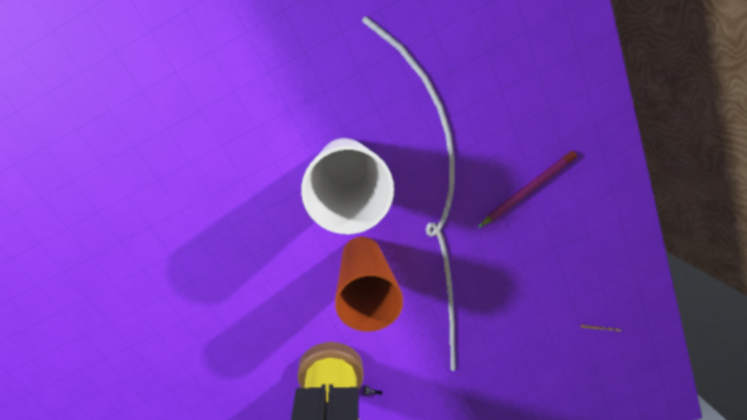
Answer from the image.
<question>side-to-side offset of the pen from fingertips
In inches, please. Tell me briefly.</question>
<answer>It's 8.5 in to the right.</answer>
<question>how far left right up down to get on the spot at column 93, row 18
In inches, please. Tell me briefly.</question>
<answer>Go 9.6 in to the left and 5.8 in up.</answer>
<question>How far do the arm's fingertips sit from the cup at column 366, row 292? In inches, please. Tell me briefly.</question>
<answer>approx 12.5 in</answer>
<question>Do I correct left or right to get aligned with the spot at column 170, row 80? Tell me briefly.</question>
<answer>The answer is left.</answer>
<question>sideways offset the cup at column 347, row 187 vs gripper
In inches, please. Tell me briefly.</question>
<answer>0.2 in to the right, approximately.</answer>
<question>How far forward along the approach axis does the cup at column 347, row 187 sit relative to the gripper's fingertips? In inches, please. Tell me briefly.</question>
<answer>About 12.9 in.</answer>
